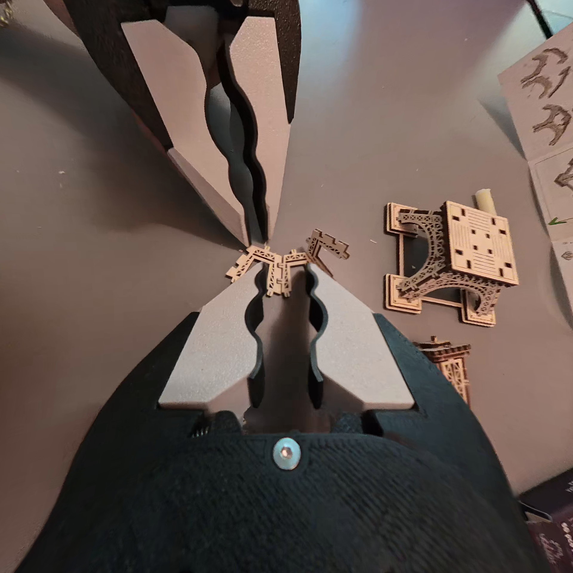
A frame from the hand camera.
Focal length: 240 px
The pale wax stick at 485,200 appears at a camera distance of twenty centimetres.
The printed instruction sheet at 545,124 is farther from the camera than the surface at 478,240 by seven centimetres.
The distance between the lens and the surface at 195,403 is six centimetres.
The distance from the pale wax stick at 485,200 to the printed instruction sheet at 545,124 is eleven centimetres.
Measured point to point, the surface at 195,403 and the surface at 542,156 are thirty-five centimetres apart.
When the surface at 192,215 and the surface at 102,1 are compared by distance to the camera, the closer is the surface at 102,1.
